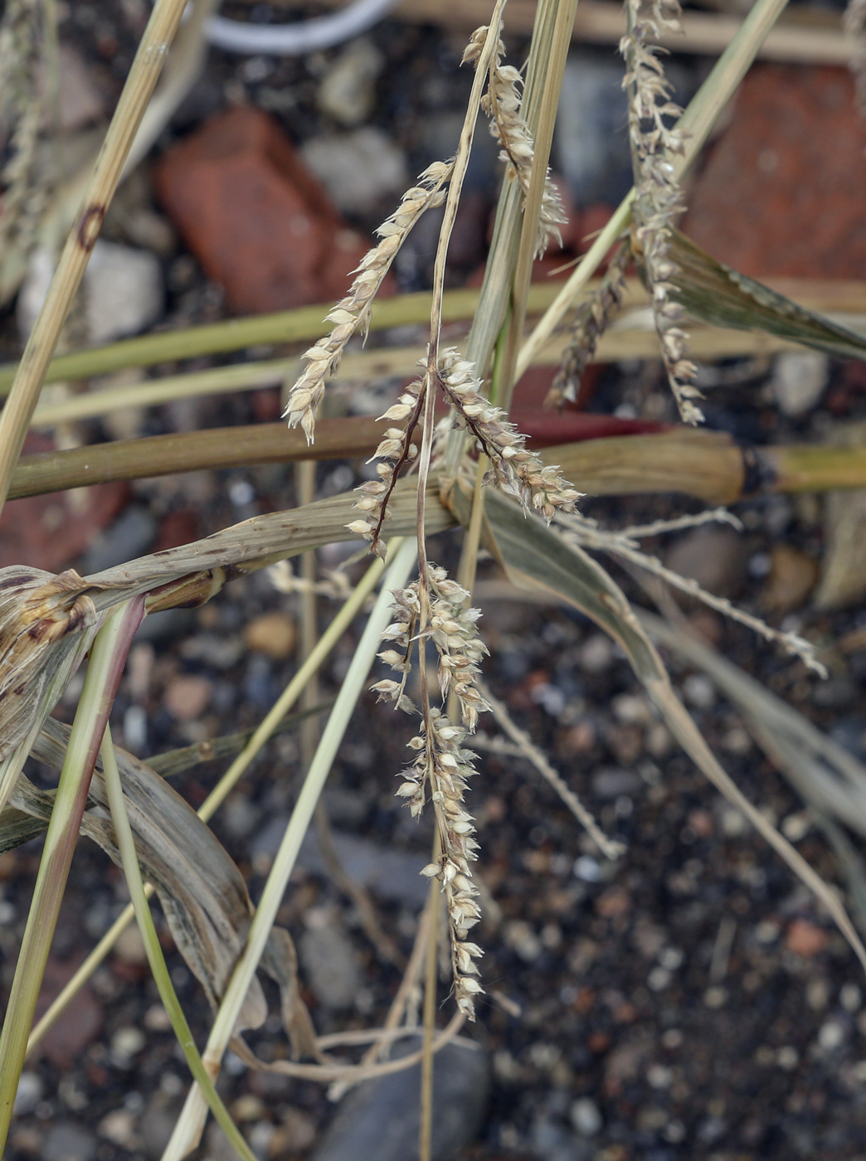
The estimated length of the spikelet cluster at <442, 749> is eighty-seven millimetres.
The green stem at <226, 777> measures four millimetres across.
